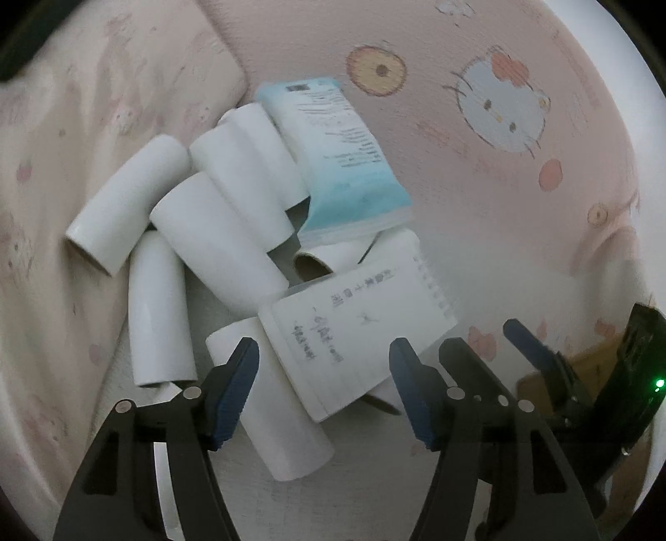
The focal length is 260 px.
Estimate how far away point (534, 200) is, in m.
0.334
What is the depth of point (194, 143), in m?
0.152
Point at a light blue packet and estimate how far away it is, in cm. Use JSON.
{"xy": [357, 196], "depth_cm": 19.2}
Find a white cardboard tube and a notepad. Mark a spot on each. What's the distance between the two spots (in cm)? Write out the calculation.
White cardboard tube: at (287, 440), depth ≈ 12.5 cm
Notepad: at (331, 333), depth ≈ 15.8 cm
Offset in the image plane ≈ 6.5 cm
Depth offset = 15.8 - 12.5 = 3.3 cm
Total distance = √(offset in the image plane² + depth offset²) = √(6.5² + 3.3²) = 7.3 cm
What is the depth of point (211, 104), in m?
0.200
